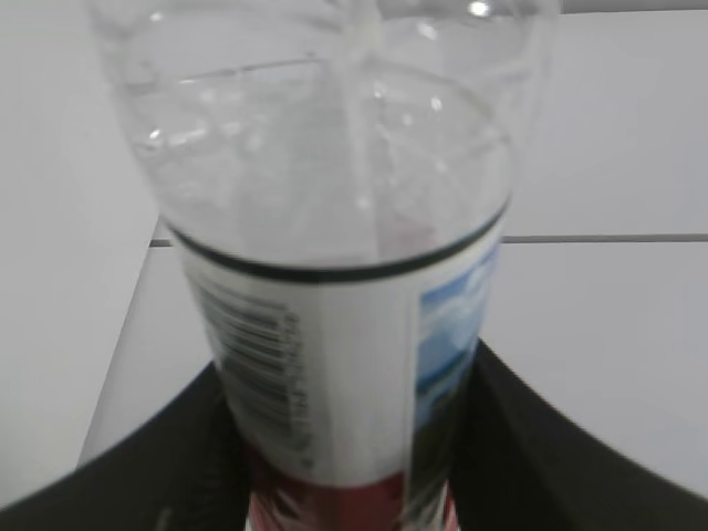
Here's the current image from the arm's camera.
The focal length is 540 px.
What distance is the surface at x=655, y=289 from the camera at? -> 381 mm
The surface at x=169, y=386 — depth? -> 384 mm
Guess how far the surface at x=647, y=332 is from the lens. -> 365 mm
